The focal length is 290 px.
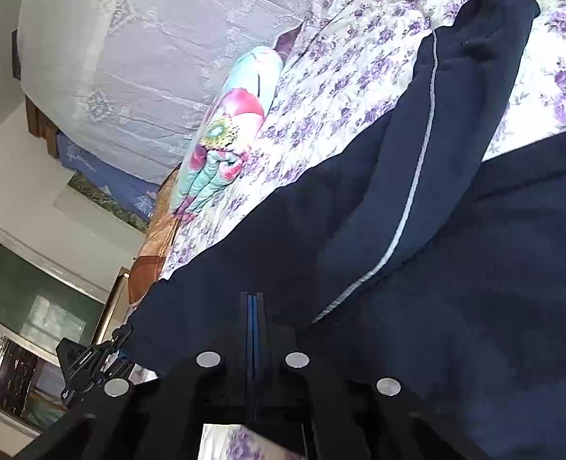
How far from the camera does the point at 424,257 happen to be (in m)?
0.147

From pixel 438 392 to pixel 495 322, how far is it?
0.131ft

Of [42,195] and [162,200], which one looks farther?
[42,195]

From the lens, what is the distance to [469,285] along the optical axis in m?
0.120

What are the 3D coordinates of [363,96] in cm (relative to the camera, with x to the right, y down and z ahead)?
(10.0, -15.9, 32.0)

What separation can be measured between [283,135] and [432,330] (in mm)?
457

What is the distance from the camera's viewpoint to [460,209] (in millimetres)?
141

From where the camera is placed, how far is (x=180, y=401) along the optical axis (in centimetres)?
5.9

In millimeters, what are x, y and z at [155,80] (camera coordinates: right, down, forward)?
(-438, -534, 871)

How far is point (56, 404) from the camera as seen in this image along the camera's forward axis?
4.467 ft

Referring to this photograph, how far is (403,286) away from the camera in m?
0.149

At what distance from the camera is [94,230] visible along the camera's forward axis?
168.0cm

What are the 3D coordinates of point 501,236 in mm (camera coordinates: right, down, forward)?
(108, 4, 115)

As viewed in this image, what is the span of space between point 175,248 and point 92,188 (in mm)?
1359

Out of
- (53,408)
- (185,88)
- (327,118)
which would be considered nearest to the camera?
(327,118)

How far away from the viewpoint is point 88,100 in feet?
3.071

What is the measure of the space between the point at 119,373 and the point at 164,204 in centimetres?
73.8

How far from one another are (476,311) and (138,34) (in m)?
1.063

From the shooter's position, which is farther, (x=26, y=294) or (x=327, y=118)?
(x=26, y=294)

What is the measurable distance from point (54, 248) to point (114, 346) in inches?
64.87

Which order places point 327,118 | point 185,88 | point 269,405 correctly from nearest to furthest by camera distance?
point 269,405
point 327,118
point 185,88

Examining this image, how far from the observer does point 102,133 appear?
1.073 meters

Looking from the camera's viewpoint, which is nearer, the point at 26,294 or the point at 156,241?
the point at 156,241
